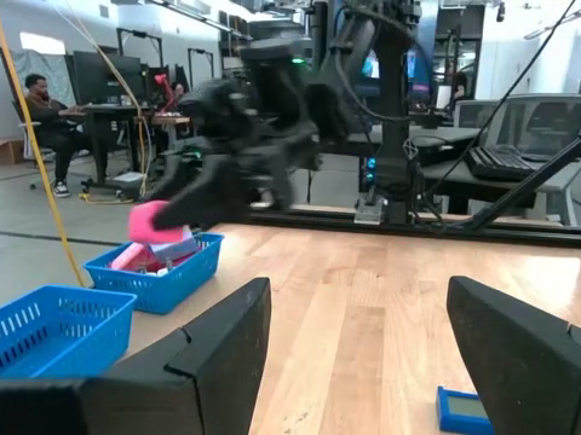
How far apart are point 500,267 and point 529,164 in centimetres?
47.7

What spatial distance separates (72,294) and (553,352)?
1.478 feet

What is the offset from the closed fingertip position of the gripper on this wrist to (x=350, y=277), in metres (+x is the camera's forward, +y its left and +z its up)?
(0.462, -0.070, -0.068)

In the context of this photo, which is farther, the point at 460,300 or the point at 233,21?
the point at 233,21

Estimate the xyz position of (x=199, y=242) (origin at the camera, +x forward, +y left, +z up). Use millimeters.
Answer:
(574, 130, -36)

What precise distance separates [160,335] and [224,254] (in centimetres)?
23.7

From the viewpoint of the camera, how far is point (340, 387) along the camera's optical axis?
1.162 ft

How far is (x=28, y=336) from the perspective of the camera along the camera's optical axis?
408 millimetres

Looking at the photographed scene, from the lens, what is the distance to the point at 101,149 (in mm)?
3745

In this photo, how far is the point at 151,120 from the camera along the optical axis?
3928mm

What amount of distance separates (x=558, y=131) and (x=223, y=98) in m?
1.792

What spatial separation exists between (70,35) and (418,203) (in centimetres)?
499.4

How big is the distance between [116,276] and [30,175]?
208.93 inches

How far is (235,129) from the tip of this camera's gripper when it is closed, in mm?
287

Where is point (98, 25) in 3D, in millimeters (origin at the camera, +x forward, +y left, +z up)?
(4604, 2157, 2168)

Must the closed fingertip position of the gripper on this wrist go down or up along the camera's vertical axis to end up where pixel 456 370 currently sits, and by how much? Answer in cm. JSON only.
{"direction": "down", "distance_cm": 13.0}

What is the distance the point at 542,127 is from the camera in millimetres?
1647

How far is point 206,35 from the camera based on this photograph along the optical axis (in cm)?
510.1

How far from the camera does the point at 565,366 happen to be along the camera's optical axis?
0.058m

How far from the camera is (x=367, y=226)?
75.4cm

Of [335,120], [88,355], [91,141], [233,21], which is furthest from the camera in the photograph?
[233,21]

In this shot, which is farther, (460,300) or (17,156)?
(17,156)

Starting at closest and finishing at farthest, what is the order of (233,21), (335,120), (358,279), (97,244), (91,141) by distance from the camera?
1. (335,120)
2. (358,279)
3. (97,244)
4. (91,141)
5. (233,21)

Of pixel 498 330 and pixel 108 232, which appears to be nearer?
pixel 498 330

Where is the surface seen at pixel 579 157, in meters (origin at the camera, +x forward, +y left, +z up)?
(0.641, -0.504, 0.105)

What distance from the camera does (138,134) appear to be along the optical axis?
12.909 feet

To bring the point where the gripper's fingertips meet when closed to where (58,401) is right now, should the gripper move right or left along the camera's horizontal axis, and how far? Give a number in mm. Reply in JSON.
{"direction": "left", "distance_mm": 40}
